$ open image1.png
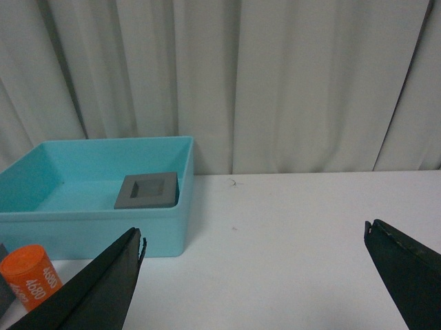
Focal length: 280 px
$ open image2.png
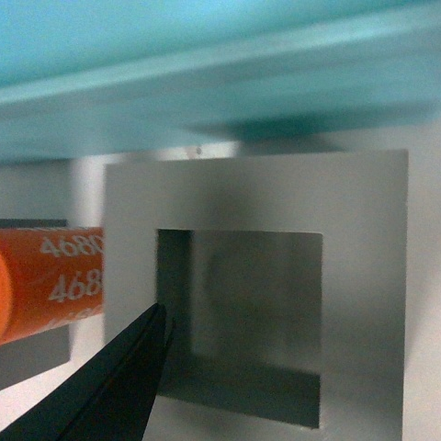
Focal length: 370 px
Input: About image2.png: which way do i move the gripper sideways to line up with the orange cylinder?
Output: left
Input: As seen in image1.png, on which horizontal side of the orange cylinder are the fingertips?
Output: right
